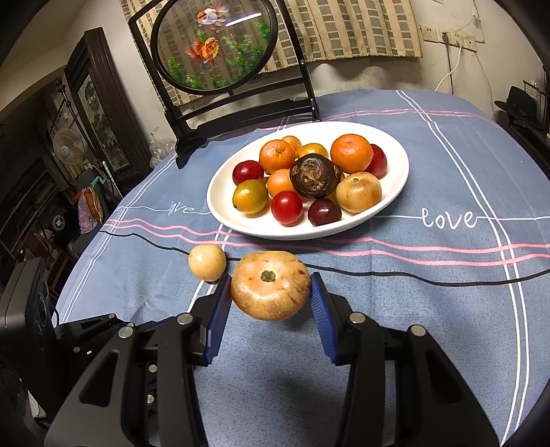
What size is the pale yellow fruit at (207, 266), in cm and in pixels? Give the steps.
True size ≈ 3.7 cm
Endpoints: (207, 243), (207, 281)
Apparent size = 281 - 243 = 38 px
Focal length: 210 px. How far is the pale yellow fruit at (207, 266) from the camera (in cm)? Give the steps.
Depth = focal length * true size / apparent size = 210 * 3.7 / 38 = 20.4 cm
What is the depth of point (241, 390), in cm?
12.2
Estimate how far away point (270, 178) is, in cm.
23.0
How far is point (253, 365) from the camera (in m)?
0.136
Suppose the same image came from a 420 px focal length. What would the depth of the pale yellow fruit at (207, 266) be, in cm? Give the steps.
Depth = focal length * true size / apparent size = 420 * 3.7 / 38 = 40.9 cm
